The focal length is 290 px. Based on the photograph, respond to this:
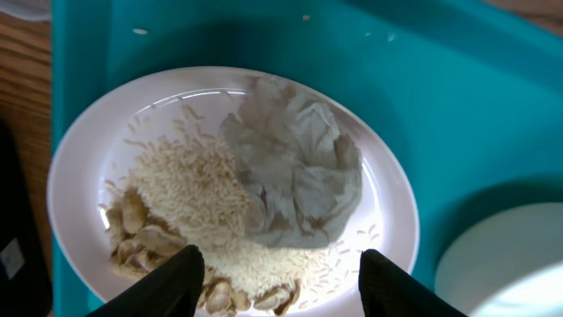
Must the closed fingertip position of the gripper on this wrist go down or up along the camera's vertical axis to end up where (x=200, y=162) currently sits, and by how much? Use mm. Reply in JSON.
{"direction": "up", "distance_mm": 32}

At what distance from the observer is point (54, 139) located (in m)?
0.13

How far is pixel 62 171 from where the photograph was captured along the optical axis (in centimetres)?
13.3

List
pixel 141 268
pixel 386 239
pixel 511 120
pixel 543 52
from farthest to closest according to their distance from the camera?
pixel 141 268 → pixel 386 239 → pixel 511 120 → pixel 543 52

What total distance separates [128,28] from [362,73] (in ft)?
0.34

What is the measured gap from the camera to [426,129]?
13.5cm

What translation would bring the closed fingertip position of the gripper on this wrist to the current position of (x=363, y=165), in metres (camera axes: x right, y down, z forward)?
(0.039, -0.031, 0.038)

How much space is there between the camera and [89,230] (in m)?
0.16

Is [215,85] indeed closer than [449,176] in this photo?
Yes

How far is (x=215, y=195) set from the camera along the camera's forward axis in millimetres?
145

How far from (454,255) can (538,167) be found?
2.38 inches

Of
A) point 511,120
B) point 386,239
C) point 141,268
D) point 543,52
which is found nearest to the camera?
point 543,52

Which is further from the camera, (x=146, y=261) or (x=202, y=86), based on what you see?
(x=146, y=261)

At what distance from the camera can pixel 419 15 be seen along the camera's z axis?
11.0 centimetres

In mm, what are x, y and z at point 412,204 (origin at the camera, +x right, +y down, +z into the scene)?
(58, 20, 128)

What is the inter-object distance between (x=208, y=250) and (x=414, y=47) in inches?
5.54

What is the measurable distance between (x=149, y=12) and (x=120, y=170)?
0.08m

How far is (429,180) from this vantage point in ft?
0.48

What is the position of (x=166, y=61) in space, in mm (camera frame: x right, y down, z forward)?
(-52, -44, 127)

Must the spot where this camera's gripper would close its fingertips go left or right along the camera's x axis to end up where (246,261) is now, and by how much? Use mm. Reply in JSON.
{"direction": "left", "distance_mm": 19}

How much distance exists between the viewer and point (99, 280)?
170mm

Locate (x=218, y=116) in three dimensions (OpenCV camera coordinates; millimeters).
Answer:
(-30, -20, 133)

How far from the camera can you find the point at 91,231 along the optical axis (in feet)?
0.53

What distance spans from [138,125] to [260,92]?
0.209 ft

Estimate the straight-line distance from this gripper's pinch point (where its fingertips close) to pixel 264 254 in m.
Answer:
0.07

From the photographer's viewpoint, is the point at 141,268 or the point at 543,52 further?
the point at 141,268

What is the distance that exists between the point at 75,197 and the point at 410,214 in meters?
0.17
